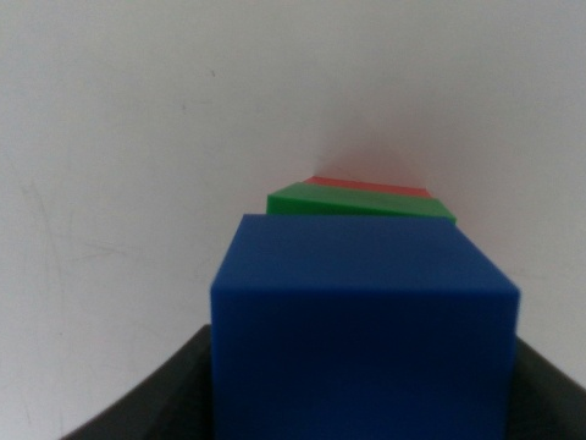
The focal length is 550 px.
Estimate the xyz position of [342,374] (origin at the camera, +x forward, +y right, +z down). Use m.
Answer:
(0.101, 0.009, 0.028)

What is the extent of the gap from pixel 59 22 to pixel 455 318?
217mm

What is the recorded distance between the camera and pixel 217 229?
248mm

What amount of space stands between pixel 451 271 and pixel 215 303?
47 mm

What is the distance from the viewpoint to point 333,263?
0.370ft

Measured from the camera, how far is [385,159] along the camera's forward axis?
9.27 inches

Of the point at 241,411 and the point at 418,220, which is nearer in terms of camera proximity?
the point at 241,411

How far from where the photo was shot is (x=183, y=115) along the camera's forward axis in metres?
0.241

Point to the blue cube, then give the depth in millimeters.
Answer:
(357, 330), 99 millimeters

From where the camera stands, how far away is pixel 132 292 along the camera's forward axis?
0.259 meters

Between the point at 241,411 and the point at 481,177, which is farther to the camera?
the point at 481,177

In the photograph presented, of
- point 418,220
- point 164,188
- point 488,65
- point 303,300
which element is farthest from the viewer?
point 164,188

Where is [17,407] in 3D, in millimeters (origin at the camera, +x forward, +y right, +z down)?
(274, -132, 90)

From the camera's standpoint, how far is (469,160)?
0.757ft

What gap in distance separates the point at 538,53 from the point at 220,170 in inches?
5.56

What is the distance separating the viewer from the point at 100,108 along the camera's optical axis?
246mm

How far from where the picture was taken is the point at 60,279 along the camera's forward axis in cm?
26.2
